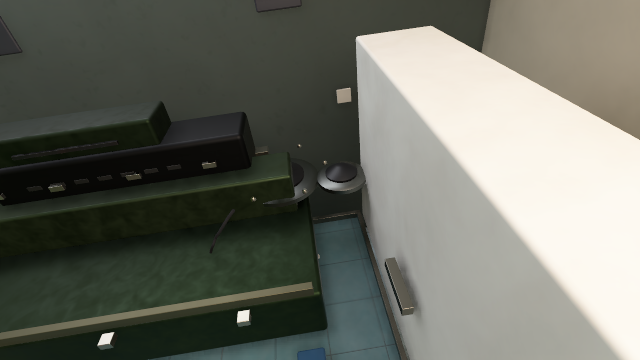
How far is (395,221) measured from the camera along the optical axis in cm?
92.2

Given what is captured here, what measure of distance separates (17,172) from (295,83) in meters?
1.236

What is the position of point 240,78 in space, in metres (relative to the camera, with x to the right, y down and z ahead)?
(-0.422, -0.539, 1.746)

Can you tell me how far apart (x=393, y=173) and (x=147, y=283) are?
880 millimetres

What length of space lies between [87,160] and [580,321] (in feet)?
4.534

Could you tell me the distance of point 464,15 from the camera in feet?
5.537

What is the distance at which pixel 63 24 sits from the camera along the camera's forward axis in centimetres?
151.0

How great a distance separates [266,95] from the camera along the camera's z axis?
1.817m

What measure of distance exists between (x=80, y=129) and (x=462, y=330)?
1271 mm

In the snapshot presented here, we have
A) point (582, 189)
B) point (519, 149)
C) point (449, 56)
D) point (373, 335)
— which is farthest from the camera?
point (373, 335)

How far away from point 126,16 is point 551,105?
1725mm

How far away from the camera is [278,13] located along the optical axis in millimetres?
1585

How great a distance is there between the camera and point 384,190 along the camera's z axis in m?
1.002

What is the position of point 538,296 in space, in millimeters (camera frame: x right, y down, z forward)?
(229, 122, 344)

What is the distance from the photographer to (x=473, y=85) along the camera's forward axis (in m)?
0.673

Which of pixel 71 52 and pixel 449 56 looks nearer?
pixel 449 56

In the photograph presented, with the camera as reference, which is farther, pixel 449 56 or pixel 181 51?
pixel 181 51

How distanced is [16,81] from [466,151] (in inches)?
83.23

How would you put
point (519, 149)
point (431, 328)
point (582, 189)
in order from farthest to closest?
point (431, 328) → point (519, 149) → point (582, 189)

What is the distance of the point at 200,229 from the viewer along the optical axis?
4.192 feet

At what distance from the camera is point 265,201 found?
49.05 inches

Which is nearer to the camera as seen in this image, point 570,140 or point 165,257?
point 570,140

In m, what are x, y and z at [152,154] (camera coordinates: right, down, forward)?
(-0.599, -0.091, 1.176)
